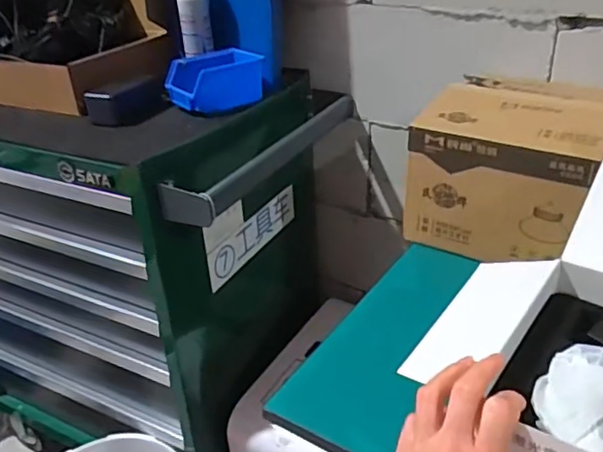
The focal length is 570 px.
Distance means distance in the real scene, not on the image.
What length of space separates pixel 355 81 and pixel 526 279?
61.0cm

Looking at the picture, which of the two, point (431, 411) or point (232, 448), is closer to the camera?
point (431, 411)

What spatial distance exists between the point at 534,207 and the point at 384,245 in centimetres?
56.4

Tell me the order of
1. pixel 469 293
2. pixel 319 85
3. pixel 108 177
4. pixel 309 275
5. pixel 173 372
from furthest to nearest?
pixel 309 275 > pixel 319 85 > pixel 173 372 > pixel 108 177 > pixel 469 293

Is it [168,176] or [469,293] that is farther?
[168,176]

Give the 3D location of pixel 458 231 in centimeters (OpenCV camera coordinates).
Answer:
(20.3, 0.7, 74.1)

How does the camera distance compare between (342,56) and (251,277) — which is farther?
(251,277)

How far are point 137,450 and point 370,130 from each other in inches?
30.21

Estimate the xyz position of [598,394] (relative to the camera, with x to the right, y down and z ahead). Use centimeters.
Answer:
(22.1, 12.5, 42.5)

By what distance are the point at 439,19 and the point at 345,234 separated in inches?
19.43

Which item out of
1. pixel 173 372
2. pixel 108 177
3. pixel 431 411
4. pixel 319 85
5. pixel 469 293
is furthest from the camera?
pixel 319 85

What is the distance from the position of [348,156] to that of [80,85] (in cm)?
50.1

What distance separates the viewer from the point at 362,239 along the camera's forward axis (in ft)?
4.036

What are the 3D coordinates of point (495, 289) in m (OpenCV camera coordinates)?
(0.173, 0.057, 0.513)

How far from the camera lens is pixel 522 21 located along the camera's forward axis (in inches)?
32.59

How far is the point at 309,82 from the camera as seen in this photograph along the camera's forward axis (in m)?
1.049

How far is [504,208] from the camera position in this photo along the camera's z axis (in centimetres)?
69.3

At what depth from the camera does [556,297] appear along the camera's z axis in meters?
0.535

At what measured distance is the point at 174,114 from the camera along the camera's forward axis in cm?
89.7

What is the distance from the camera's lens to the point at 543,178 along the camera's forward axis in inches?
25.62

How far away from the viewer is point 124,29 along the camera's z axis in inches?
41.41

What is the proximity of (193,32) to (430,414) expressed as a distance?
0.787 m

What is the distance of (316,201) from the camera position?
1.207 meters
